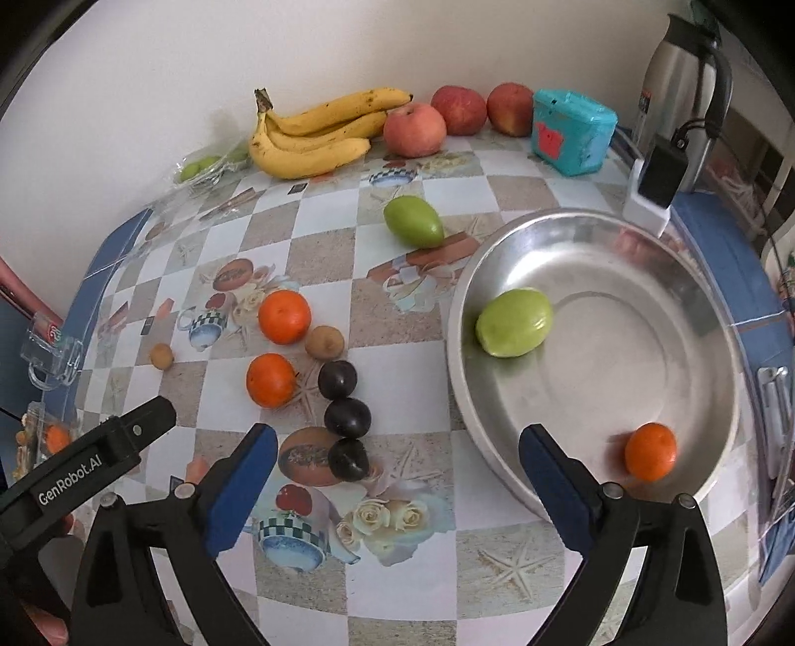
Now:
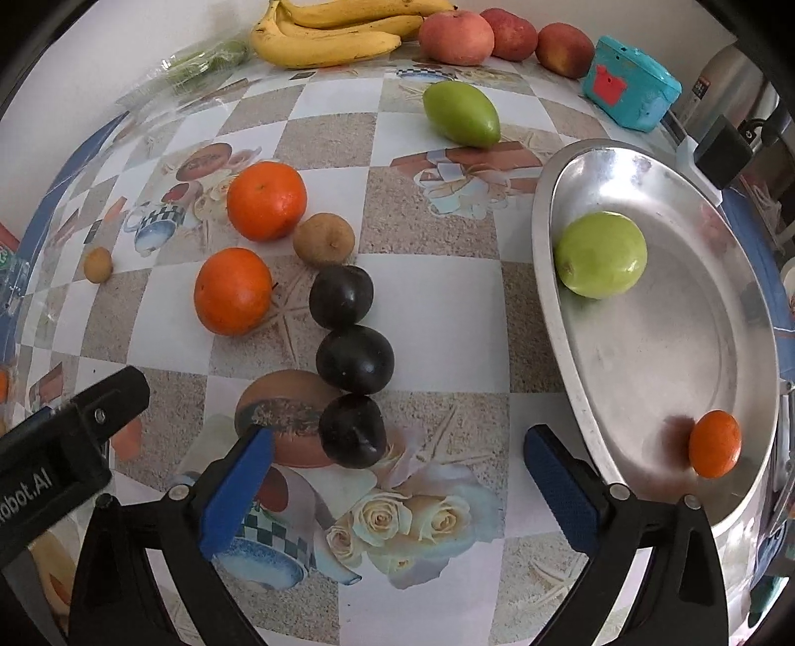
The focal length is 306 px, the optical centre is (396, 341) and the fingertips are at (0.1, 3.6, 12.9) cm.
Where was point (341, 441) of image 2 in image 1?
[337, 463]
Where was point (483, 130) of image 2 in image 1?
[428, 236]
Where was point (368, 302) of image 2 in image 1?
[353, 383]
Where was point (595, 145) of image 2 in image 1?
[514, 227]
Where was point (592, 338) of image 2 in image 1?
[516, 385]
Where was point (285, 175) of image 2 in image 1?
[295, 300]
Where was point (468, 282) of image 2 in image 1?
[420, 359]
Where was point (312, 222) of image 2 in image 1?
[315, 332]
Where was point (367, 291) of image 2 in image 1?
[352, 376]
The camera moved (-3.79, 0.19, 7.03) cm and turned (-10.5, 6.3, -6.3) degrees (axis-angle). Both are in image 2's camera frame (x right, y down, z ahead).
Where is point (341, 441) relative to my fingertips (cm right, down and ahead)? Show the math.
Match in image 1: (337, 463)
Lens distortion: too large to triangulate
Depth ≈ 9.6 cm
Right of the camera ≈ -1.8 cm
Down from the camera ≈ 3.3 cm
Offset = (right, down, depth) − fingertips = (-1.8, 3.3, 9.6) − (0.1, 3.6, 12.9) = (-1.9, -0.3, -3.3) cm
If I closed now, would that point be between the fingertips? maybe
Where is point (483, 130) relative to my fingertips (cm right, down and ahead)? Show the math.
Match in image 1: (428, 236)
Lens distortion: too large to triangulate
Depth ≈ 14.0 cm
Right of the camera ≈ 5.1 cm
Down from the camera ≈ -12.2 cm
Offset = (right, down, depth) − fingertips = (5.1, -12.2, 14.0) − (0.1, 3.6, 12.9) = (5.0, -15.8, 1.1) cm
If I closed now, would that point be between the fingertips? no
